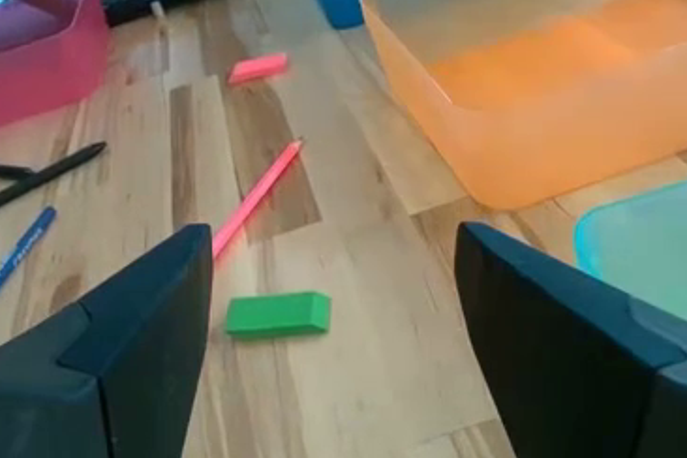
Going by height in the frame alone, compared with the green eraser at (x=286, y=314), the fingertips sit higher.
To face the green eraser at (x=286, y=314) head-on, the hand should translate 1.1cm left and 11.9cm down.
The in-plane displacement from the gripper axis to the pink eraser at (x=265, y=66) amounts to 2.8cm left and 6.4cm down.
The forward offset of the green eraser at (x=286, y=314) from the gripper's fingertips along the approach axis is 14.3cm.
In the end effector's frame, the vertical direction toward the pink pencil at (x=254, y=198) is down.
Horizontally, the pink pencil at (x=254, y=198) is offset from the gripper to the left.
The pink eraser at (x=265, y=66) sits 41.2cm from the gripper's fingertips.
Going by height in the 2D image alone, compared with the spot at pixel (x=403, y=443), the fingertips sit higher.
